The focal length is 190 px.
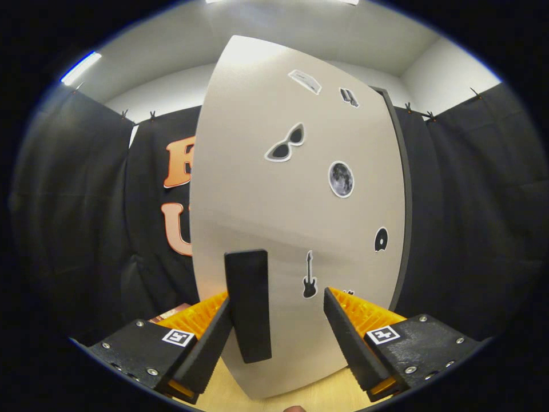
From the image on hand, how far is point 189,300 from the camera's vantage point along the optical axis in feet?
2.525

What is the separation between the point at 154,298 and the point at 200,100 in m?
1.333

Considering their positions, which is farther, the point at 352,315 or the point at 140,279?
the point at 140,279

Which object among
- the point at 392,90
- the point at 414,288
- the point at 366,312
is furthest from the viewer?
the point at 392,90

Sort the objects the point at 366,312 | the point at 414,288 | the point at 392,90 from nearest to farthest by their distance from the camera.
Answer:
the point at 366,312 < the point at 414,288 < the point at 392,90

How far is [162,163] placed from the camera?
848 millimetres

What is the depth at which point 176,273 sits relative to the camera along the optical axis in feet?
2.605

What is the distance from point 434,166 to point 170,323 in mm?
1207

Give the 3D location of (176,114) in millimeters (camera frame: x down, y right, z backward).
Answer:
(-631, -585, -880)

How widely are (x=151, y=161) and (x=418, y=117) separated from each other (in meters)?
1.603

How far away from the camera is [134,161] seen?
0.840 meters

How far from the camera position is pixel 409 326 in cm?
5.7

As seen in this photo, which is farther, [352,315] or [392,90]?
[392,90]

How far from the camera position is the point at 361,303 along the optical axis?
106 millimetres

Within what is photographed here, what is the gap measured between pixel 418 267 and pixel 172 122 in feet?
5.368

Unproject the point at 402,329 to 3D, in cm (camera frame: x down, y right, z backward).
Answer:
(7.2, 6.5, -5.7)

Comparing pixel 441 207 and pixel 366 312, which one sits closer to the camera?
pixel 366 312

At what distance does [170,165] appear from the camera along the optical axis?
84.2 centimetres

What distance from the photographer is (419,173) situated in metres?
0.753

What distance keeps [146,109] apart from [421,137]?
1.798 metres

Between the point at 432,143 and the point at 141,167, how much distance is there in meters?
1.683

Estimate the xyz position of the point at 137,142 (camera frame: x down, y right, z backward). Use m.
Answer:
(-0.458, -0.843, -0.858)

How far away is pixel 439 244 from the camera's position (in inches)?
27.40
